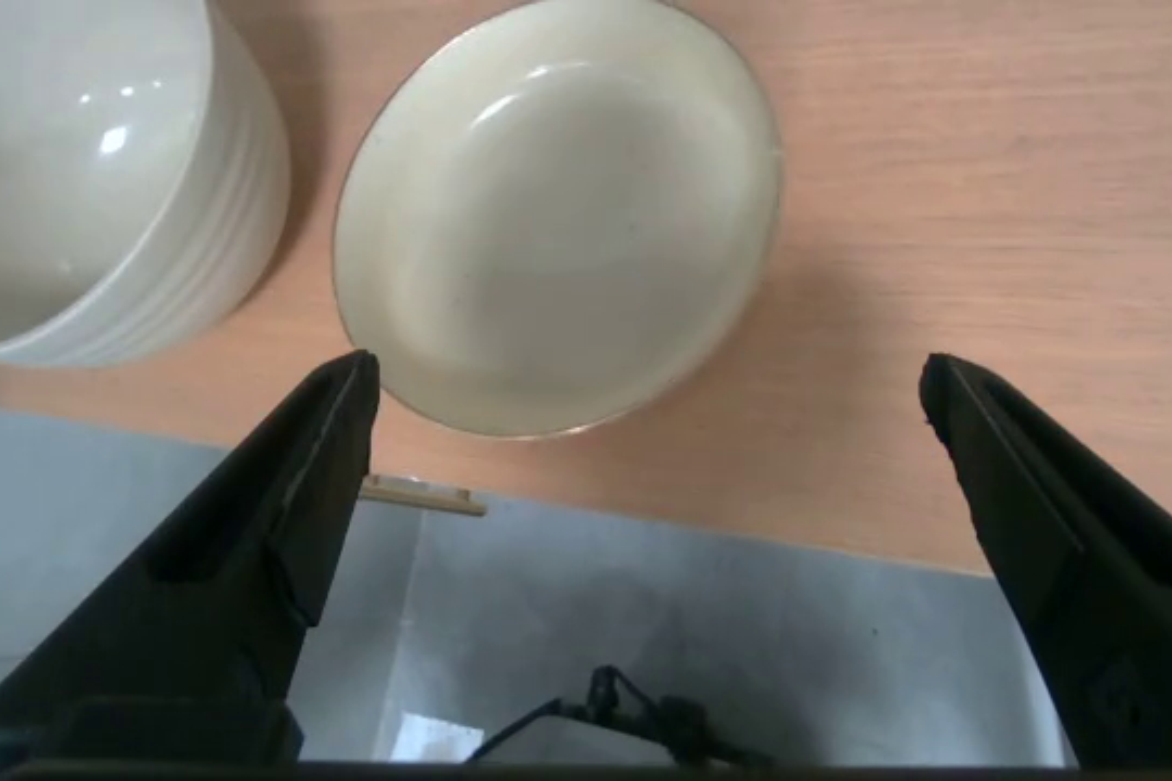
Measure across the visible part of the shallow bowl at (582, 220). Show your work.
Physical size: about 15.7 cm
Endpoints: (335, 220), (775, 220)
Size in pixels = 775 - 335 = 440 px
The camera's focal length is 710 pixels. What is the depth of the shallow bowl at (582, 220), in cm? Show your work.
Distance from the camera = focal length * physical size / size in pixels = 710 * 15.7 / 440 = 25.3 cm
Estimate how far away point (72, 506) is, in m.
0.568
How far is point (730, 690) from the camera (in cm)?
91.9
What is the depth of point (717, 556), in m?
0.956
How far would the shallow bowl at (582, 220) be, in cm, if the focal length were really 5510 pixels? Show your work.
Distance from the camera = focal length * physical size / size in pixels = 5510 * 15.7 / 440 = 196.6 cm
